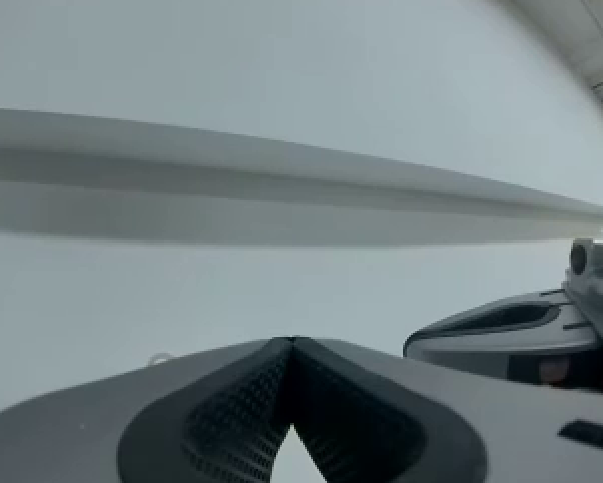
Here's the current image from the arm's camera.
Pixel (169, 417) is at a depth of 6.4 centimeters.
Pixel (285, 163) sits 54.6 centimeters from the camera.
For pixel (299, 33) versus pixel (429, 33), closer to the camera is pixel (299, 33).
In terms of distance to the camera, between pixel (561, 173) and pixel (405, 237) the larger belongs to pixel (561, 173).
